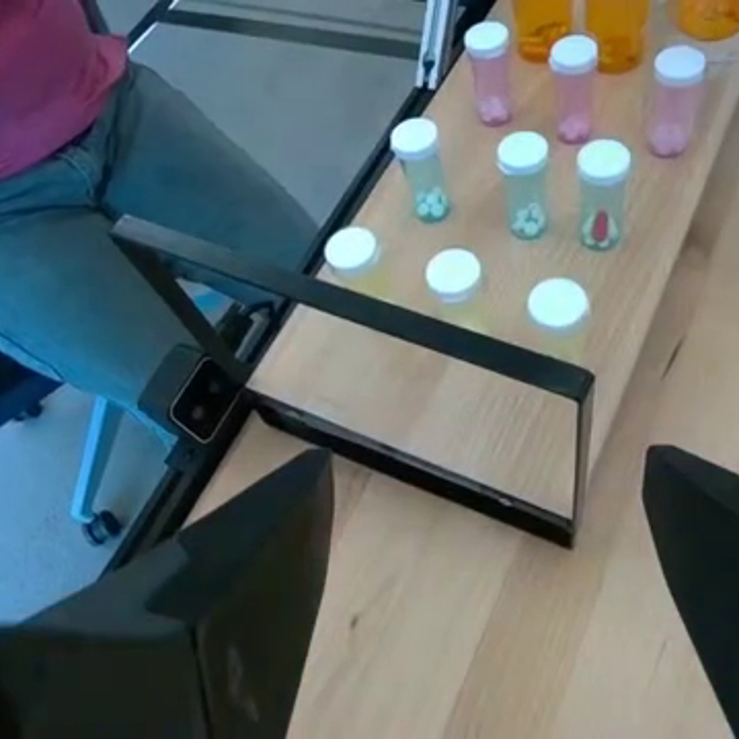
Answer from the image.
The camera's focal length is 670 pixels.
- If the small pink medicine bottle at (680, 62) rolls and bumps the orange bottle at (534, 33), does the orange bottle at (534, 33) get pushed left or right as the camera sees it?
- left
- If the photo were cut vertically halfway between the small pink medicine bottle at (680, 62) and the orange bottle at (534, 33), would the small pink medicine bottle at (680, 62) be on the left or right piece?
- right
